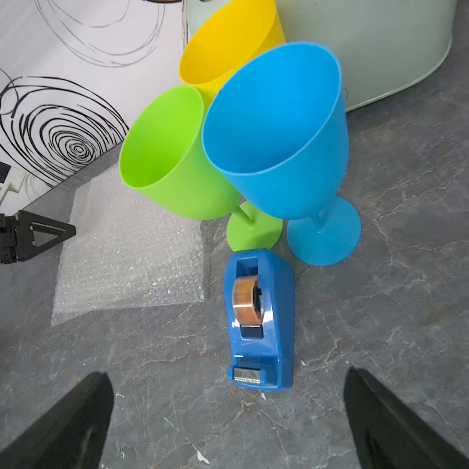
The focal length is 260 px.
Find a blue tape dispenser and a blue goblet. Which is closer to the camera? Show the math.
Blue tape dispenser: pixel (260, 279), depth ≈ 23.9 cm
Blue goblet: pixel (286, 80), depth ≈ 17.0 cm
Compare the depths: 17.0 < 23.9
Closer to the camera: blue goblet
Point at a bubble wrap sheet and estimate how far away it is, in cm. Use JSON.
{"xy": [132, 258], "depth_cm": 40.8}
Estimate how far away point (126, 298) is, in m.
0.39
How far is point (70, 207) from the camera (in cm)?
58.1
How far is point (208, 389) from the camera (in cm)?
27.8
